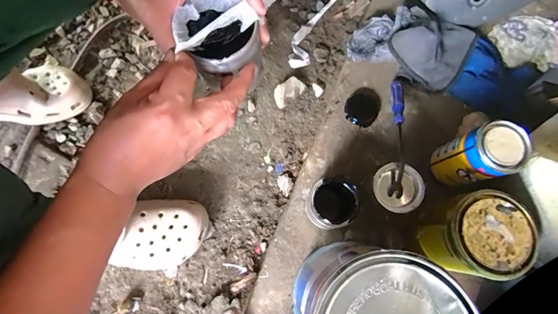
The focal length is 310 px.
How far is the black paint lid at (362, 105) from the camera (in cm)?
55.6
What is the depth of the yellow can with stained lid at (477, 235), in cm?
41.8
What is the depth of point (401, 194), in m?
0.45
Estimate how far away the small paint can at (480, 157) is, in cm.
46.2
